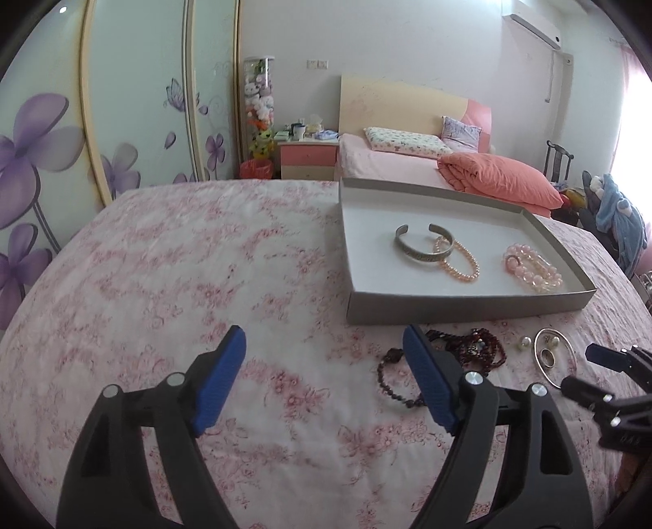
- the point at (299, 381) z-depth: 14.3 cm
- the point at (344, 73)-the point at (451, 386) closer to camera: the point at (451, 386)
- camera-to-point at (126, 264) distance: 21.3 cm
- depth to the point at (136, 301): 17.7 cm
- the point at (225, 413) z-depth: 12.1 cm
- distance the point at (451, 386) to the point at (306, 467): 9.2 cm
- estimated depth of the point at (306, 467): 10.1 cm
